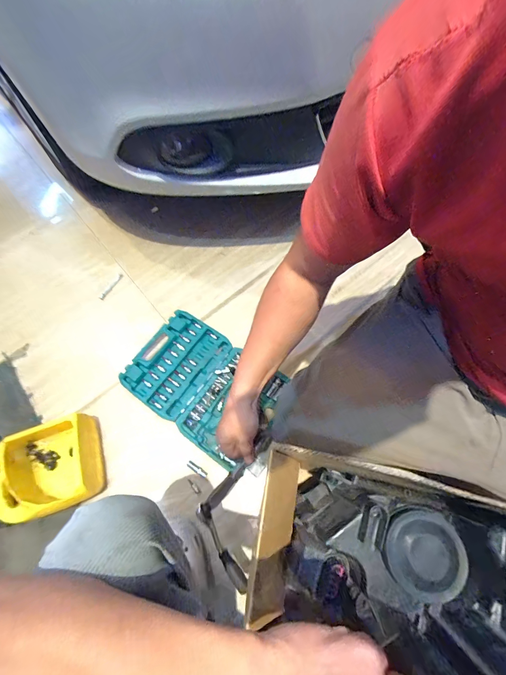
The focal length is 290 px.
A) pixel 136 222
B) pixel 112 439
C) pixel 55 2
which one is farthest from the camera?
pixel 136 222

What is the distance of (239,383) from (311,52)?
581 mm

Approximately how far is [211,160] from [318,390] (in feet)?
1.715

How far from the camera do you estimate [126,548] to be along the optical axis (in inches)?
9.89

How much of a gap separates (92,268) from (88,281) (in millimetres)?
51

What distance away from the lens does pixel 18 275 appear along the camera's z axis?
84.8 cm

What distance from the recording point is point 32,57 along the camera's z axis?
1.576ft

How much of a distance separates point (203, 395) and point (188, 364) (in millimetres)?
92

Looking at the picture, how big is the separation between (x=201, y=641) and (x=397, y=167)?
0.349 meters

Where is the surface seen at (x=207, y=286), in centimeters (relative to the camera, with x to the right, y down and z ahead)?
(-13.6, -14.9, 87.0)

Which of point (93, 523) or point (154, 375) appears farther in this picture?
point (154, 375)

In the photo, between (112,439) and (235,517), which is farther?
(112,439)

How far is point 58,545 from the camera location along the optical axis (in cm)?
25.6

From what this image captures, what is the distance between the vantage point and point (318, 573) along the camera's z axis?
0.350 metres

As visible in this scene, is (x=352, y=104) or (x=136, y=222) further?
(x=136, y=222)

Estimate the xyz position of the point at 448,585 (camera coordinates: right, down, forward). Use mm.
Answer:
(193, 247, 293)

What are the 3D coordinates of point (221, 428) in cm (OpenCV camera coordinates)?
(-5.3, 14.9, 48.0)

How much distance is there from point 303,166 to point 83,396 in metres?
0.783

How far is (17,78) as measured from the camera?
0.545m

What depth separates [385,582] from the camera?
1.022 feet

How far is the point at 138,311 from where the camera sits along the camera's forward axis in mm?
832

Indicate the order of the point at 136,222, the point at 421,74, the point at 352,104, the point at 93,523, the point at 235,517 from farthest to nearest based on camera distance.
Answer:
1. the point at 136,222
2. the point at 235,517
3. the point at 93,523
4. the point at 352,104
5. the point at 421,74

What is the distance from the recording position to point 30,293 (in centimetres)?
83.7
